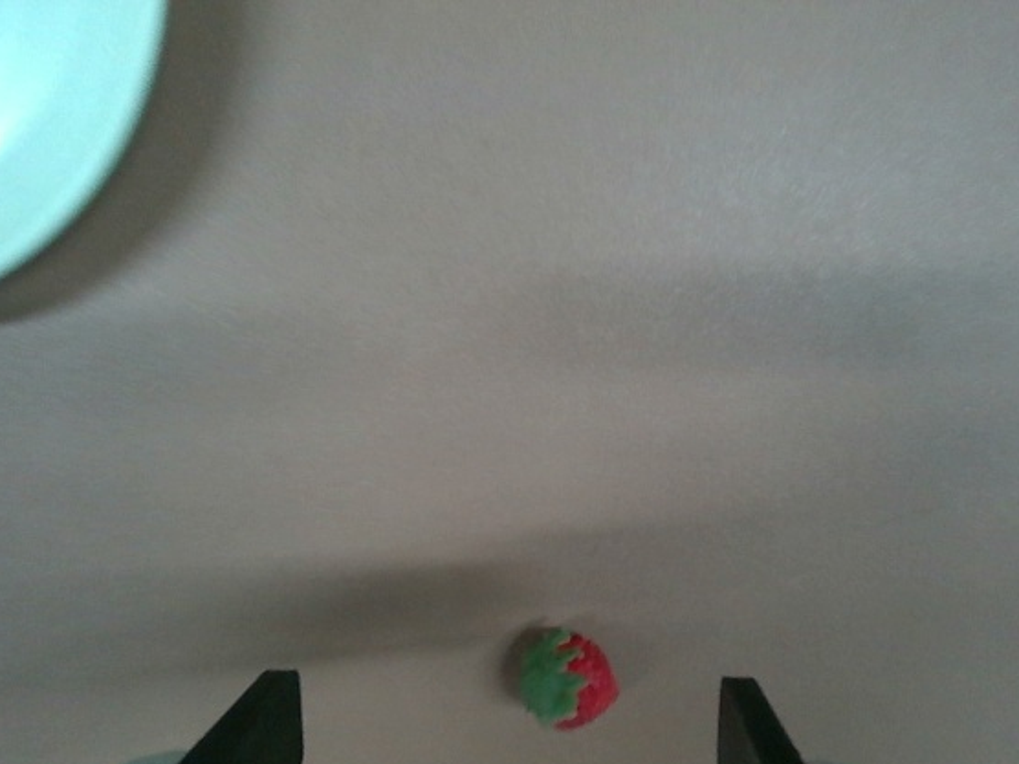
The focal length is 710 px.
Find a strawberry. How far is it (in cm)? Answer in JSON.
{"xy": [565, 680], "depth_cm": 23.3}
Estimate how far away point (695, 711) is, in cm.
26.3
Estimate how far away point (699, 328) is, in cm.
23.0
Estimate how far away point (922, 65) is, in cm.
22.2
